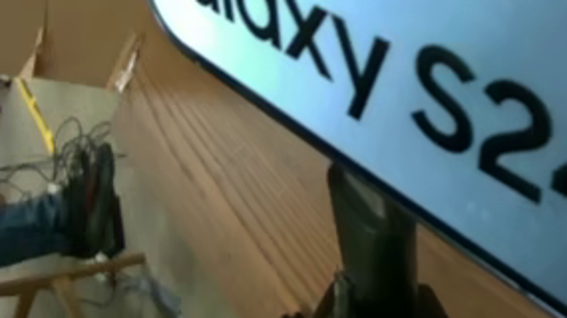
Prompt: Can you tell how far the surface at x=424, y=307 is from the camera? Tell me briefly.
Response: Depth: 83 mm.

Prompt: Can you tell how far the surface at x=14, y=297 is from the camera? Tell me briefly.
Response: Depth: 2320 mm.

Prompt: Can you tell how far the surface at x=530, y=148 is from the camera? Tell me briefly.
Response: Depth: 41 mm.

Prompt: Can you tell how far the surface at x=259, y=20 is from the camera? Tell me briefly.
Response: Depth: 63 mm.

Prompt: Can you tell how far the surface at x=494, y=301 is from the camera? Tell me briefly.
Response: Depth: 419 mm.

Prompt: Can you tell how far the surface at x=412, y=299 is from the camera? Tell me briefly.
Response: Depth: 85 mm.

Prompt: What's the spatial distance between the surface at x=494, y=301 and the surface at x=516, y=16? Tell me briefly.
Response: approx 413 mm

